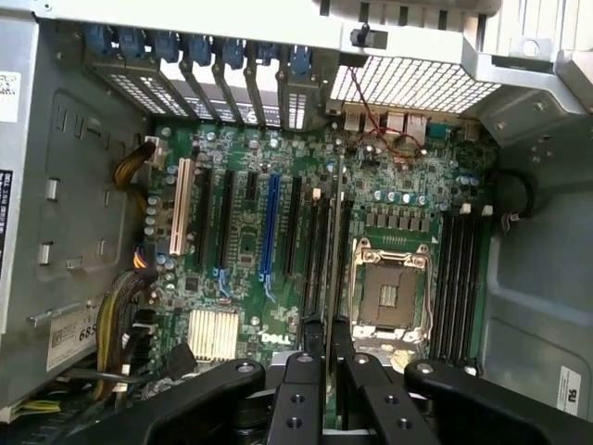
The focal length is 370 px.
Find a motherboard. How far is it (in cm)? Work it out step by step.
Location: (260, 215)
Endpoints: (143, 246), (440, 246)
Size in pixels = 440 − 143 = 297 px
Physical size ≈ 26.9 cm
Distance = focal length × physical size ÷ size in pixels = 370 × 26.9 ÷ 297 = 33.5 cm
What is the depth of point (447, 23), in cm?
36.3
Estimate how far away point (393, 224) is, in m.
0.335
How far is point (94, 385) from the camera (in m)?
0.265
